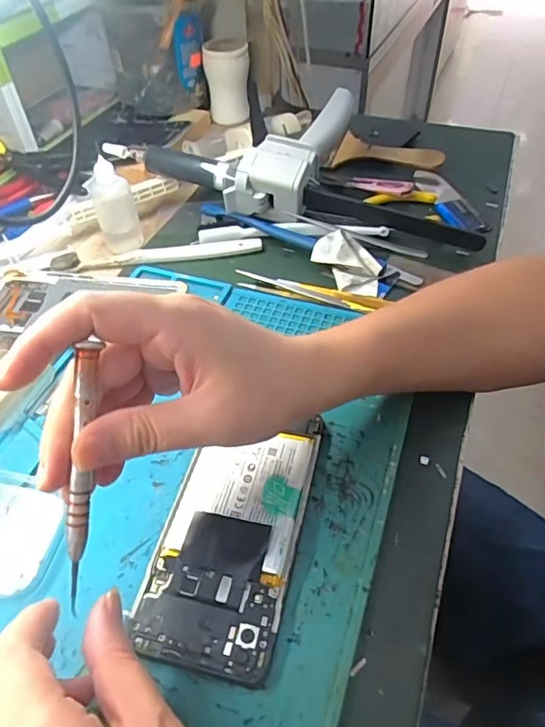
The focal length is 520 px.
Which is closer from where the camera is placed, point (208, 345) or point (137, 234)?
point (208, 345)

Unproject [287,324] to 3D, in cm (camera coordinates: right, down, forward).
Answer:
(1.1, -3.0, 39.5)

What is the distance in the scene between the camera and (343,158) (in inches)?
21.20

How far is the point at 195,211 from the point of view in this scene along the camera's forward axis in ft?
1.657

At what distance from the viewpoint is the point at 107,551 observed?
0.282 meters

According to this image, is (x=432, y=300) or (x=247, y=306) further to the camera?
(x=247, y=306)

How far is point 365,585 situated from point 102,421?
157 millimetres

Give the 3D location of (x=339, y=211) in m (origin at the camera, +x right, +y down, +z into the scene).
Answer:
(0.061, -0.137, 0.467)

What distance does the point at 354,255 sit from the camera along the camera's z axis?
41.3cm

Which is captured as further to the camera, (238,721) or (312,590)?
(312,590)

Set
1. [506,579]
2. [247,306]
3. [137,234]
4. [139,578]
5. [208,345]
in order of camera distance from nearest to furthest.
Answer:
1. [208,345]
2. [139,578]
3. [247,306]
4. [137,234]
5. [506,579]

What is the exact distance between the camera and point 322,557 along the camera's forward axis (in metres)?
0.275

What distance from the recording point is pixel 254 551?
0.883 feet

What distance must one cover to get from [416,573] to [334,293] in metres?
0.216

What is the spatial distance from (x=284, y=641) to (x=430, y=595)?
78 millimetres

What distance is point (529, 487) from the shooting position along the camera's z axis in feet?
3.770

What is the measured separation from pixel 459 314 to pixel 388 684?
19.5cm

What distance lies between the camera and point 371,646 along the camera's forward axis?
0.248 m

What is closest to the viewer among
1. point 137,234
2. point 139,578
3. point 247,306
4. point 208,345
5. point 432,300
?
point 208,345

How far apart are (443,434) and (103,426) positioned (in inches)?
8.27

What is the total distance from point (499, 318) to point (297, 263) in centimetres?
18.9

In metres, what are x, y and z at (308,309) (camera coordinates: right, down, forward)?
(0.028, -0.042, 0.403)

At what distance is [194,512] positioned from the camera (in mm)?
283
